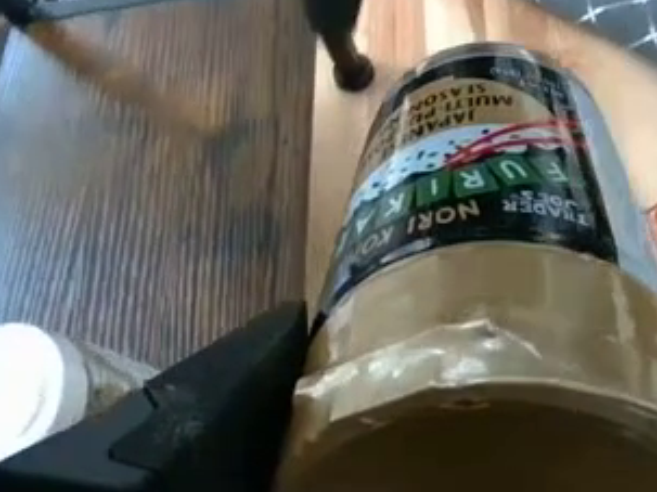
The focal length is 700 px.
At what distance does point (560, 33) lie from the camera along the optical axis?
469mm

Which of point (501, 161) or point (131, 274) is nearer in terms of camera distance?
point (501, 161)

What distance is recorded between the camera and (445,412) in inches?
2.81

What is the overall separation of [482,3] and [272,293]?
0.296 m

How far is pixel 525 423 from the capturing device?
71 mm

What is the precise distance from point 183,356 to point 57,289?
83 millimetres

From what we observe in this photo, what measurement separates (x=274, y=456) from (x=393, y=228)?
1.29 inches

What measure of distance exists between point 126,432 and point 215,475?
0.033 ft

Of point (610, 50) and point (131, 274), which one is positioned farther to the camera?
point (610, 50)

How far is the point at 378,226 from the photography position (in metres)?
0.100

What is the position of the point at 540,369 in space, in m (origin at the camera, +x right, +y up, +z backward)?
(0.021, -0.012, -0.068)

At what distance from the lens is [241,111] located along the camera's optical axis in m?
0.379

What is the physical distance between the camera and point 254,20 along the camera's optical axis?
40.2 cm

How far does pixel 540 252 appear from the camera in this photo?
0.084 m

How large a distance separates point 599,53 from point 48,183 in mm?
352

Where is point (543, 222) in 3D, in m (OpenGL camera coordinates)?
(0.028, 0.003, -0.089)

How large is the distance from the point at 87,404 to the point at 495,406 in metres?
0.189

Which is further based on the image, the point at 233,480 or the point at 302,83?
the point at 302,83

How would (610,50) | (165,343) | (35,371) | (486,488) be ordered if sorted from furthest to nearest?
(610,50) > (165,343) > (35,371) > (486,488)

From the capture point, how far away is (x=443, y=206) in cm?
9.5

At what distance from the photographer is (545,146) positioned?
0.106 meters

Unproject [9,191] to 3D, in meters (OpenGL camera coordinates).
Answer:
(-0.172, 0.031, -0.410)

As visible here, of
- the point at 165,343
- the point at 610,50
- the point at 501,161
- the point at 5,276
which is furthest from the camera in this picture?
the point at 610,50
